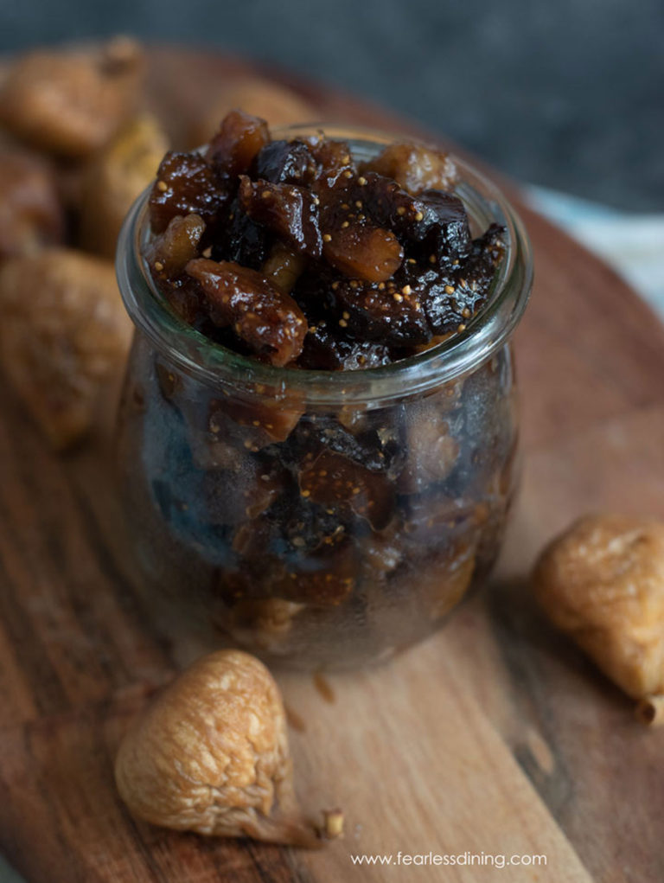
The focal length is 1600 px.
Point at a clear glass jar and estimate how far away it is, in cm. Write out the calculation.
Pixel: (321, 467)
Edge pixels: (139, 555), (510, 379)
Size in pixels = √((510 - 139)² + (555 - 379)²) = 411 px
Physical size ≈ 7.1 cm
Distance = focal length × physical size / size in pixels = 1600 × 7.1 / 411 = 27.6 cm
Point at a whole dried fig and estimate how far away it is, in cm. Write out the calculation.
Pixel: (213, 756)
Edge pixels: (181, 675), (247, 835)
Size in pixels = √((247 - 181)² + (835 - 675)²) = 173 px
Physical size ≈ 3.0 cm
Distance = focal length × physical size / size in pixels = 1600 × 3.0 / 173 = 27.7 cm
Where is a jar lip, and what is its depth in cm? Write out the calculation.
Pixel: (356, 380)
Edge pixels: (137, 324), (529, 285)
Size in pixels = √((529 - 137)² + (324 - 285)²) = 394 px
Physical size ≈ 6.6 cm
Distance = focal length × physical size / size in pixels = 1600 × 6.6 / 394 = 26.8 cm
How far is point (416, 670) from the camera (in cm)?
31.6
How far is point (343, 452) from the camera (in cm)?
26.4
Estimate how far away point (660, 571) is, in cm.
31.0
